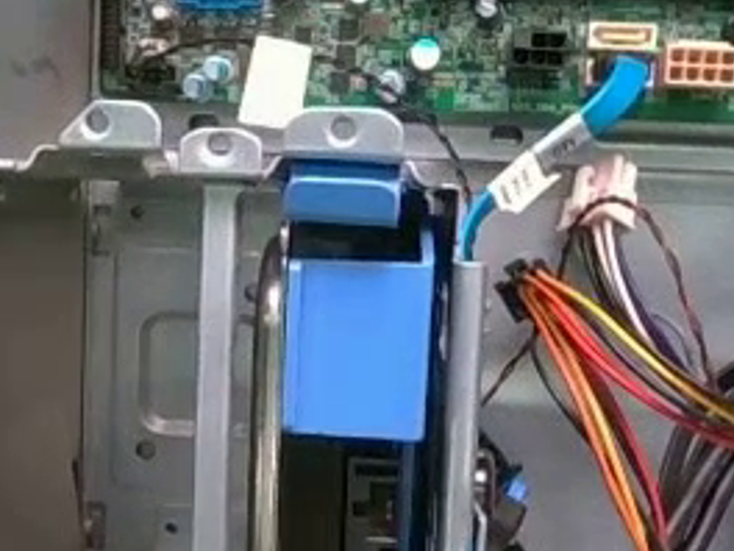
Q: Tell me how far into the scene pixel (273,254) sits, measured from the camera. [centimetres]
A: 17.3 cm
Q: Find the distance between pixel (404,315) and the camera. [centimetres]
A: 16.4 cm
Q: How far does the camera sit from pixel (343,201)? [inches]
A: 6.2 in
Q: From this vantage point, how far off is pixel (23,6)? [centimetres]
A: 25.8 cm
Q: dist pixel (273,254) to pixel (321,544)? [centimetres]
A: 4.6 cm
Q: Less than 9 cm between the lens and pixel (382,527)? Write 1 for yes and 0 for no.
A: 0
